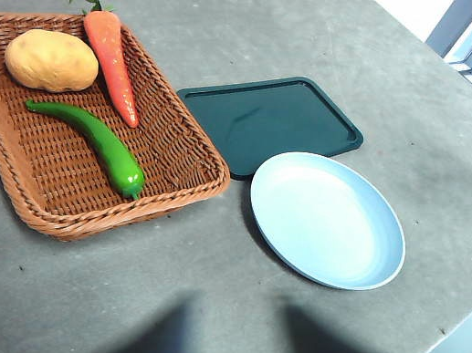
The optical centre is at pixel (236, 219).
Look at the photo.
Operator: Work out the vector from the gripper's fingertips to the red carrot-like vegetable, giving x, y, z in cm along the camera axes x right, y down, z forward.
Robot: (-13.9, -20.1, 33.5)
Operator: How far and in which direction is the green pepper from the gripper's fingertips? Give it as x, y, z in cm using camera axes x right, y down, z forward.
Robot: (-14.2, -10.6, 28.3)
